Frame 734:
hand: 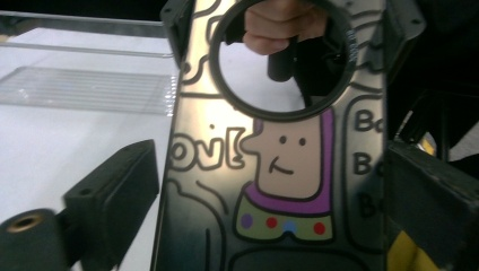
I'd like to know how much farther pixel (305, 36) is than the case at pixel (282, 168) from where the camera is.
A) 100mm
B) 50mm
A
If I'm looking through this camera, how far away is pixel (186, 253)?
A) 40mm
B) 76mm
B
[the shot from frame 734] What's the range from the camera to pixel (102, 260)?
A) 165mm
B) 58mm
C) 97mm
B
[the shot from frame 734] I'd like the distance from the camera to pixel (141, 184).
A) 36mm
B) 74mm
B
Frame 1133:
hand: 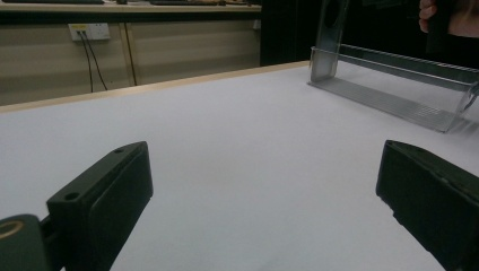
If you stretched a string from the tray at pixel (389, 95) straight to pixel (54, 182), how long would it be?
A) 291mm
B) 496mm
B
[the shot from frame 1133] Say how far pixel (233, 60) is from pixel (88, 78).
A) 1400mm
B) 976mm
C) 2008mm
B
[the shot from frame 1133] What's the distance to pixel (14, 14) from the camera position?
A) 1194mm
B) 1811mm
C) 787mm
C
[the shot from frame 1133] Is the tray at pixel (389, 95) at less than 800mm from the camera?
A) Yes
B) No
A
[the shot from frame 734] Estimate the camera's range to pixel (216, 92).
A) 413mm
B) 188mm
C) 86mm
C
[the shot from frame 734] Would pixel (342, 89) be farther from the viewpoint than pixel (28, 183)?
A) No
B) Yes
A
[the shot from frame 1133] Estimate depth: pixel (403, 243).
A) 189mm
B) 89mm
A
